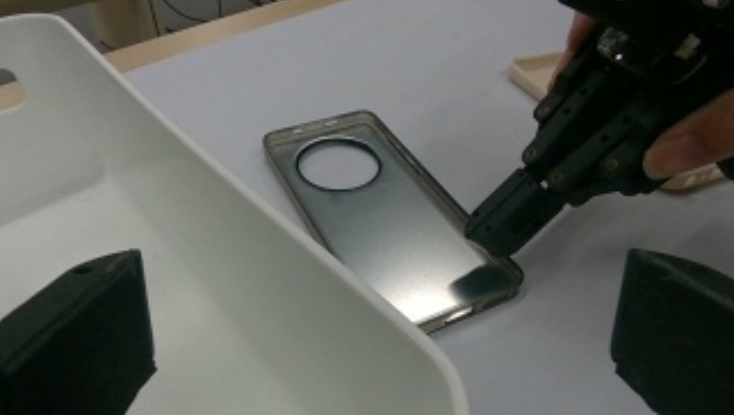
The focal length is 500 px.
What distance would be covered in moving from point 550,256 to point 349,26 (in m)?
0.32

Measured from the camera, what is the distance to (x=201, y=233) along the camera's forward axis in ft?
0.62

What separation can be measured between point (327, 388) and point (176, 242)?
10.7 centimetres

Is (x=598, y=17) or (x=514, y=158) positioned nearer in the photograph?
(x=598, y=17)

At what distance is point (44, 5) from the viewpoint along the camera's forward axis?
1433 mm

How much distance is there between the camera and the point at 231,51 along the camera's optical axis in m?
0.44

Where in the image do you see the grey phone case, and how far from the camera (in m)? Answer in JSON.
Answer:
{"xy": [384, 222], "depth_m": 0.276}

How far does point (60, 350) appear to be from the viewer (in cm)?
6.3

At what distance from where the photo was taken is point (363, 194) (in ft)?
0.96

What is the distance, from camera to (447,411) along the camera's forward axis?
99 millimetres

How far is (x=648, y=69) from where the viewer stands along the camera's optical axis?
0.635 ft

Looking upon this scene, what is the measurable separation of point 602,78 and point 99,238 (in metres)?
0.25

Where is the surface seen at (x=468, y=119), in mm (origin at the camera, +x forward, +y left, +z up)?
(363, -72, 63)

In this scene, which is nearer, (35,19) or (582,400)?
(582,400)

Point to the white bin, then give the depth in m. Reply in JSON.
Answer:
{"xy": [201, 302], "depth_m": 0.224}

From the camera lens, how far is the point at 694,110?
0.611 feet

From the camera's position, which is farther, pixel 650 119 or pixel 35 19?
pixel 35 19

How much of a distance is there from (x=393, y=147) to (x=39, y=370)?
0.28m

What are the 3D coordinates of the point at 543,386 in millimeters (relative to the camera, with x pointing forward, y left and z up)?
(203, -72, -74)
